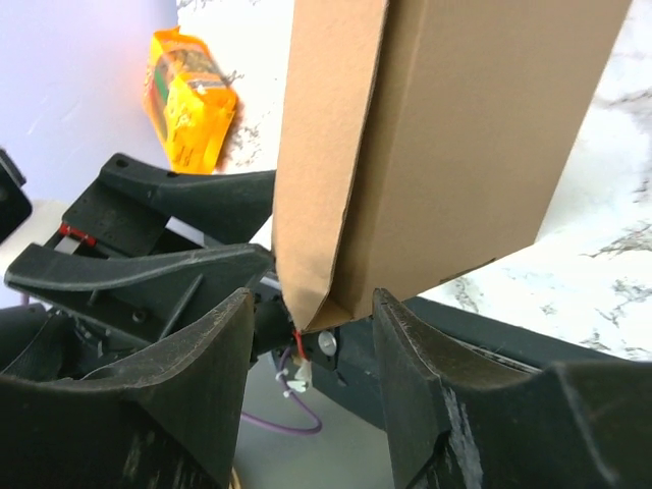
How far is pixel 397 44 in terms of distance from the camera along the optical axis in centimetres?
12.0

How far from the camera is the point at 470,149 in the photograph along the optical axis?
0.162 meters

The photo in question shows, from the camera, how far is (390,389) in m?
0.112

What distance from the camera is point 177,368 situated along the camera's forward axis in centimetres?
8.0

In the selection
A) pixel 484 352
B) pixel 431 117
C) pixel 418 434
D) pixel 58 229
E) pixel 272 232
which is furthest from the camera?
pixel 484 352

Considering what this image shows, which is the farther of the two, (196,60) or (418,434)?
(196,60)

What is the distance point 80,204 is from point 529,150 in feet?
0.815

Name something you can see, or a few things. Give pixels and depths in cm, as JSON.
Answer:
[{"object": "snack packet", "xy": [188, 101], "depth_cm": 49.4}]

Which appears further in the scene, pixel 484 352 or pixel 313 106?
pixel 484 352

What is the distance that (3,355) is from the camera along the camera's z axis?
0.755ft

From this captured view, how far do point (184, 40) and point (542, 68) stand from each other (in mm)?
510

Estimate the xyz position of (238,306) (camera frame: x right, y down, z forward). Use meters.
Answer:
(-0.028, 0.019, 0.127)

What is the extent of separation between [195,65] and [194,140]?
96mm

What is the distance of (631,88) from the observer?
22.3 cm

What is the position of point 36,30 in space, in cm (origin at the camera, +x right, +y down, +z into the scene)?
(-39.1, -28.9, 52.9)

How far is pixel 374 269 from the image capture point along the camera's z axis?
156 mm

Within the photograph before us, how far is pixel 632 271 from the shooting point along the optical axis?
0.239 metres

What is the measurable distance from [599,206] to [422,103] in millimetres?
179
